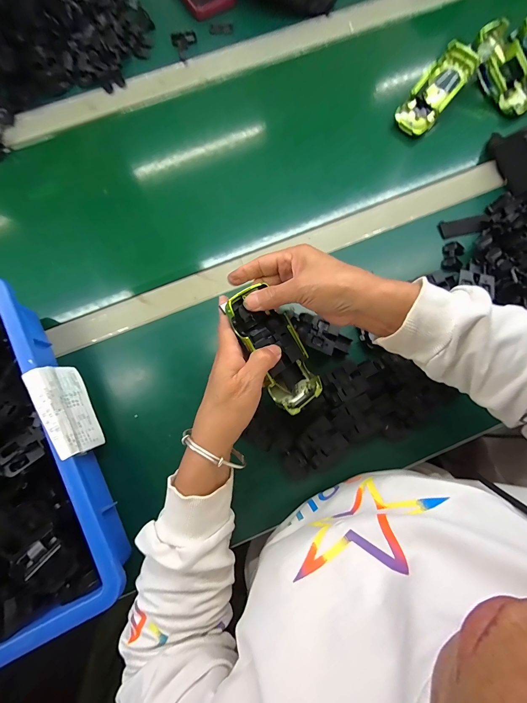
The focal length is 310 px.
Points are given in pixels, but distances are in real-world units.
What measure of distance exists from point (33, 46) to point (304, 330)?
2.036 feet

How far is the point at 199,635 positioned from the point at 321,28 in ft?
2.771

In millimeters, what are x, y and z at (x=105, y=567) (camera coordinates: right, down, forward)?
(-149, 203, 289)

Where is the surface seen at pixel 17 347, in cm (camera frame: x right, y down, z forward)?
(-26.4, -0.5, 32.9)

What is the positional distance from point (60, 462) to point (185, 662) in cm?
20.4

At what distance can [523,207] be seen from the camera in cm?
41.4

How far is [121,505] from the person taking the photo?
1.198ft

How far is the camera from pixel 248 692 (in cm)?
19.1

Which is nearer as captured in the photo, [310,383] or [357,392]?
[310,383]

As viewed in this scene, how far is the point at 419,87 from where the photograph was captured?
46.3 centimetres

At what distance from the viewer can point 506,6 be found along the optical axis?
53.1cm

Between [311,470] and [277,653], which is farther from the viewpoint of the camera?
[311,470]

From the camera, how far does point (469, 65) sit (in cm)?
46.3

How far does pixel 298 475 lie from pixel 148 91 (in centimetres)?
62.5

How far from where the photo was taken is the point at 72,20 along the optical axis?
1.606ft

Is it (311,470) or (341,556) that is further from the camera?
(311,470)

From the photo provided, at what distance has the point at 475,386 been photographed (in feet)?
0.892

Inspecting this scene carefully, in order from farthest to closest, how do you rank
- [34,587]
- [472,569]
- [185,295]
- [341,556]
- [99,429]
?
1. [185,295]
2. [99,429]
3. [34,587]
4. [341,556]
5. [472,569]

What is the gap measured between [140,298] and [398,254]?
36.7 centimetres

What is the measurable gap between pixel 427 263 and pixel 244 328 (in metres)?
0.288

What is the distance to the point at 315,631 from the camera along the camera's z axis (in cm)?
19.8

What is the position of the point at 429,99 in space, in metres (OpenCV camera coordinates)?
(0.265, -0.403, 0.491)

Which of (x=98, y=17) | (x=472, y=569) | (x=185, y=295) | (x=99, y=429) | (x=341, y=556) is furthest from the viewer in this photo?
(x=98, y=17)
